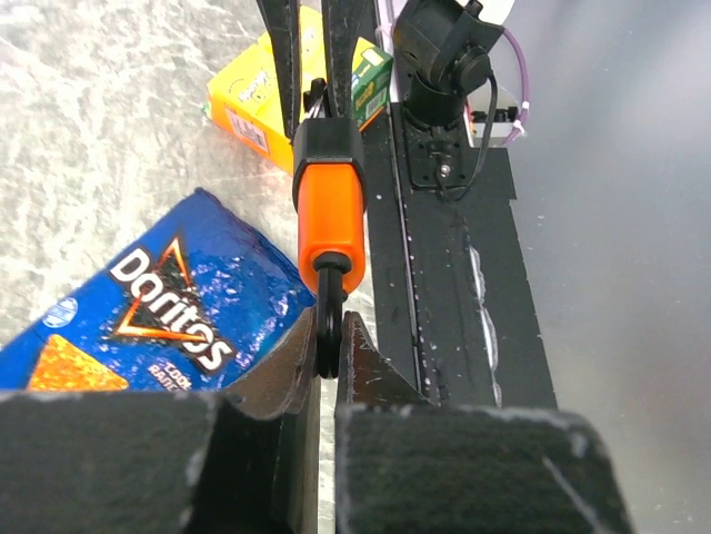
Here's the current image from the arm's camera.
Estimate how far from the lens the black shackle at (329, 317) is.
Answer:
11.6 cm, roughly.
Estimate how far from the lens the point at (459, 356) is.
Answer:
40.4 cm, roughly.
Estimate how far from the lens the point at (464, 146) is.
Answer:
47.7 cm, roughly.
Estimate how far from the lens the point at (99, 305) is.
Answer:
36.8 cm, roughly.
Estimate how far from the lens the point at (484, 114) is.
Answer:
49.5 cm, roughly.
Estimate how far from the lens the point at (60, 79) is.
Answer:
49.8 cm, roughly.
